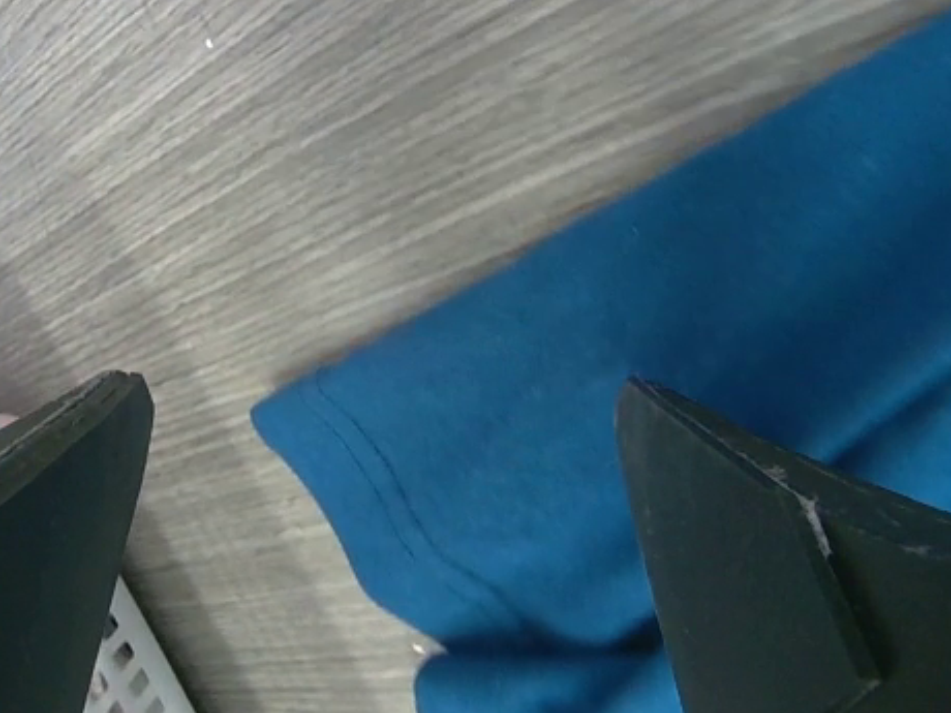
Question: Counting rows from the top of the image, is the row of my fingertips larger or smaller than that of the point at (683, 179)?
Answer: Larger

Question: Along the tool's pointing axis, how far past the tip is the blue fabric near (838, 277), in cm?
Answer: 0.6 centimetres

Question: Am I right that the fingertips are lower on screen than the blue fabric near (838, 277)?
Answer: Yes

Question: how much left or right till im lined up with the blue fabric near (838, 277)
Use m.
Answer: Right: 0.077 metres

